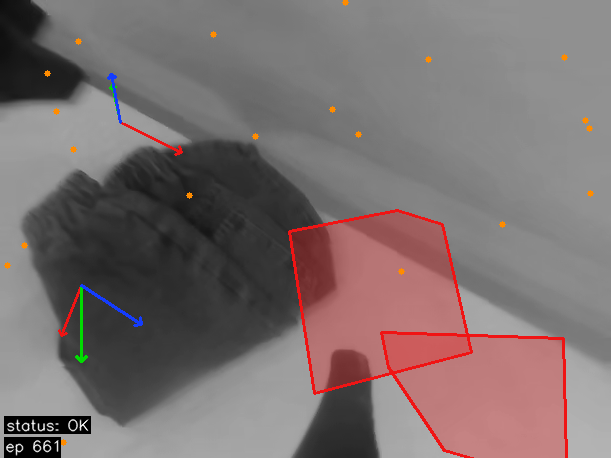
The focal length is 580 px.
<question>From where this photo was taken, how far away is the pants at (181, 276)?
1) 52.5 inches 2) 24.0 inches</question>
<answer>2) 24.0 inches</answer>
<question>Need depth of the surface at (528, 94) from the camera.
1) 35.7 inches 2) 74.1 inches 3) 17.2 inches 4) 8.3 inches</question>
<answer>3) 17.2 inches</answer>
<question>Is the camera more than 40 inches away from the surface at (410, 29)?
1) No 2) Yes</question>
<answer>1) No</answer>
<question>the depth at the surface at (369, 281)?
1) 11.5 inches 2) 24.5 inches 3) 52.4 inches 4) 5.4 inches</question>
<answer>2) 24.5 inches</answer>
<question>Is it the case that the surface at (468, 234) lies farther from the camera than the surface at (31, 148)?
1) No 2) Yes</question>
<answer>1) No</answer>
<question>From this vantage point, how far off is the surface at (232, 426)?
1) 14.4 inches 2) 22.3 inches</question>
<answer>2) 22.3 inches</answer>
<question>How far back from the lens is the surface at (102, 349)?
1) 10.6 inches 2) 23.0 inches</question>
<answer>2) 23.0 inches</answer>
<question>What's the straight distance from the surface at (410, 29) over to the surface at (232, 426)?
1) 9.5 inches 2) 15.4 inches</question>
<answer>2) 15.4 inches</answer>
